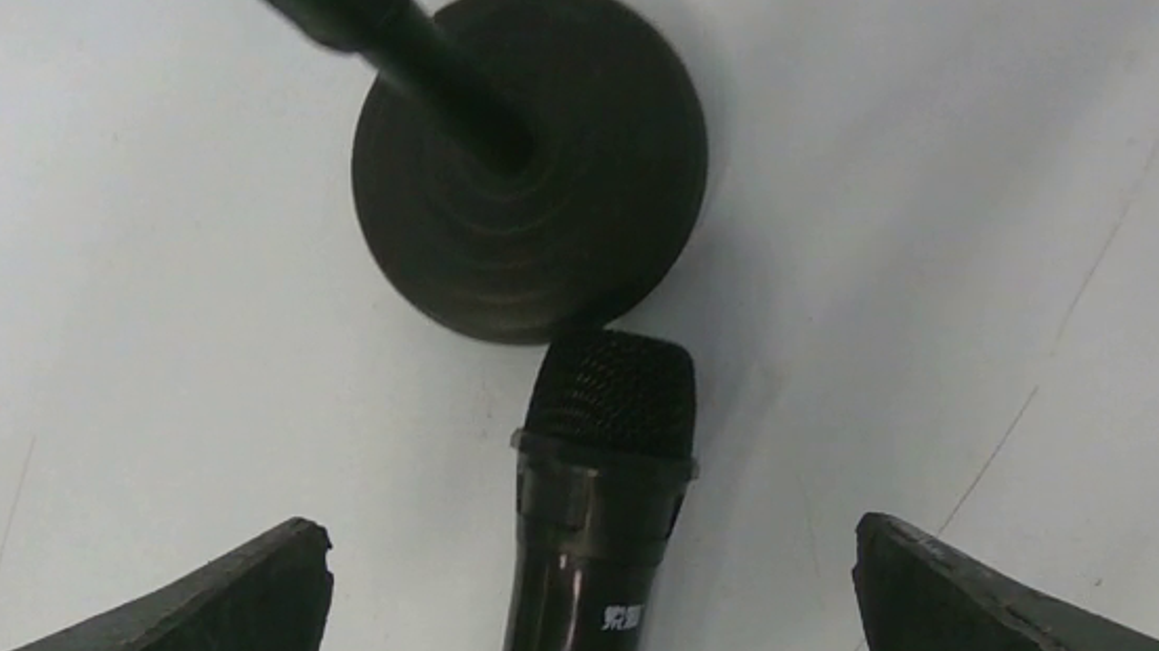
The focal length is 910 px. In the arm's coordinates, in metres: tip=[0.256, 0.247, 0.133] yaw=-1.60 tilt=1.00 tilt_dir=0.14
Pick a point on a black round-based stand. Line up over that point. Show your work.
Black round-based stand: at (532, 248)
Going straight down, the gripper lands at: (684, 528)
Error right in the picture ≈ -0.044 m
Error up in the picture ≈ 0.080 m
Picture right, in the arm's axes = (cos(yaw), sin(yaw)) = (cos(-1.60), sin(-1.60)) = (-0.029, -1.000)
Picture up, in the arm's axes = (-sin(yaw), cos(yaw)) = (1.000, -0.029)
Move = error right * picture right + error up * picture up = -0.044 * (-0.029, -1.000) + 0.080 * (1.000, -0.029) = (0.081, 0.042) m
New position = tip + move = (0.256, 0.247) + (0.081, 0.042) = (0.337, 0.289) m
Distance to move = sqrt(0.081^2 + 0.042^2) = 0.091 m
Lined up before moving (within 0.02 m)? 0.091 >= 0.02, so no
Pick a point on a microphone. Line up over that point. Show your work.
Microphone: at (607, 467)
Going straight down, the gripper lands at: (684, 528)
Error right in the picture ≈ -0.014 m
Error up in the picture ≈ 0.015 m
Picture right, in the arm's axes = (cos(yaw), sin(yaw)) = (cos(-1.60), sin(-1.60)) = (-0.029, -1.000)
Picture up, in the arm's axes = (-sin(yaw), cos(yaw)) = (1.000, -0.029)
Move = error right * picture right + error up * picture up = -0.014 * (-0.029, -1.000) + 0.015 * (1.000, -0.029) = (0.015, 0.014) m
New position = tip + move = (0.256, 0.247) + (0.015, 0.014) = (0.271, 0.261) m
Distance to move = sqrt(0.015^2 + 0.014^2) = 0.021 m
Lined up before moving (within 0.02 m)? 0.021 >= 0.02, so no
